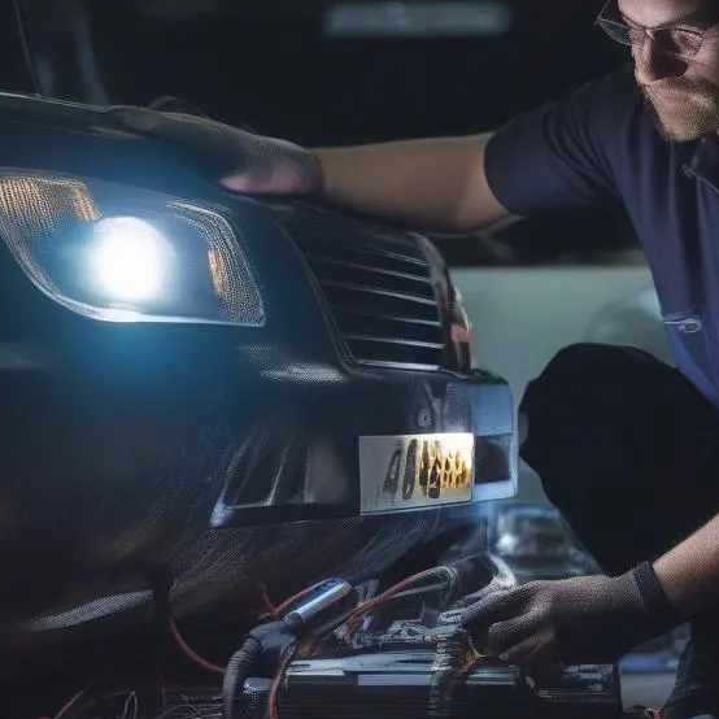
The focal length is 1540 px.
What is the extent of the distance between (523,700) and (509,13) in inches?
77.0

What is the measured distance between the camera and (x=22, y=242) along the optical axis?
1.67 m

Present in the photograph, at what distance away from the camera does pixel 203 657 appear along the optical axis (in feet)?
8.01

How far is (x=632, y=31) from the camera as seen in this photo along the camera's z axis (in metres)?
2.05

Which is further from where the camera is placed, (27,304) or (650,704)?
(650,704)

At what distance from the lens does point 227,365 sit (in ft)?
5.88

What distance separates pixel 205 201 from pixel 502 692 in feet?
2.30

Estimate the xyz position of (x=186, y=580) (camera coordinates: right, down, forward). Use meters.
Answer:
(-0.21, 0.27, 1.88)

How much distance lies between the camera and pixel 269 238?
1.99 meters

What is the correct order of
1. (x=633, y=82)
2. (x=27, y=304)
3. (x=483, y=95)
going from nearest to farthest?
(x=27, y=304), (x=633, y=82), (x=483, y=95)

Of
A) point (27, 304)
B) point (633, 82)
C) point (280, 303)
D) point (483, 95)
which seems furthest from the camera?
point (483, 95)

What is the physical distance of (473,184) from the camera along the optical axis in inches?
97.4

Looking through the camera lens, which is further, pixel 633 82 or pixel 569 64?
pixel 569 64

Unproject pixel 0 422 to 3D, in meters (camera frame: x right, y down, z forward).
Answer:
(-0.37, 0.06, 1.58)

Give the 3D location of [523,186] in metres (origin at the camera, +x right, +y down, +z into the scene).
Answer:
(0.26, -0.28, 2.44)

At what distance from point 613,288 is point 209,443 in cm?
178

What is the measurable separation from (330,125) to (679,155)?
1260mm

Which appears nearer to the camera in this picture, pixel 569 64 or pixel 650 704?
pixel 650 704

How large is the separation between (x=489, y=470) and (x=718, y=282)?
0.48 metres

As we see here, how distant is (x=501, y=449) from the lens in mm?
2500

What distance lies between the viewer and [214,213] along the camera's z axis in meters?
1.93

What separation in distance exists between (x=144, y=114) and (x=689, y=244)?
0.80 meters

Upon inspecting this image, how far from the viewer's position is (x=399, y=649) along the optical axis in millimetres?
1986
